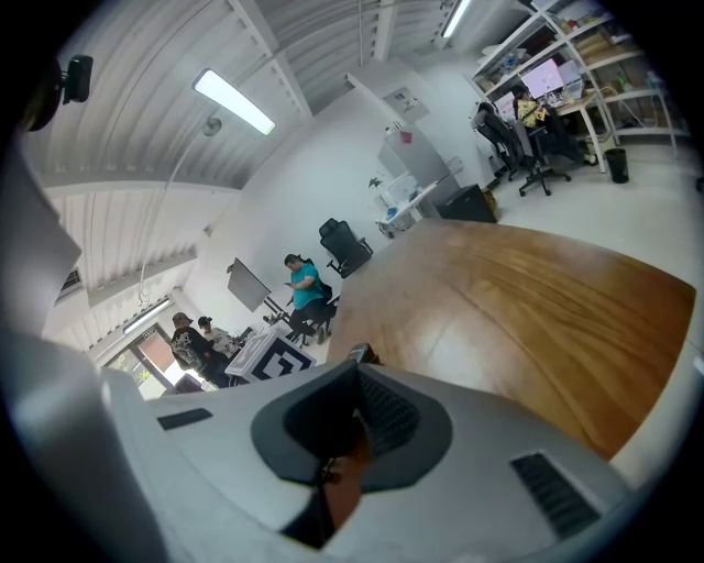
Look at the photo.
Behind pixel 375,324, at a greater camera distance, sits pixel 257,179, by 1.77 m.
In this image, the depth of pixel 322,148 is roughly 2.02 m.
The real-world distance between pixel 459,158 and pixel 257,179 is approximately 3.05 m.
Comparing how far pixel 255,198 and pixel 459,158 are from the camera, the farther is pixel 255,198.
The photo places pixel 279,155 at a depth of 2.05 m.
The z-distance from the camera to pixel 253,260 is 2.61 m.
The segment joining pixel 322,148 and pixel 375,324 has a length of 2.62 m.
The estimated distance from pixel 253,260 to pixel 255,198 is 1.04 m.
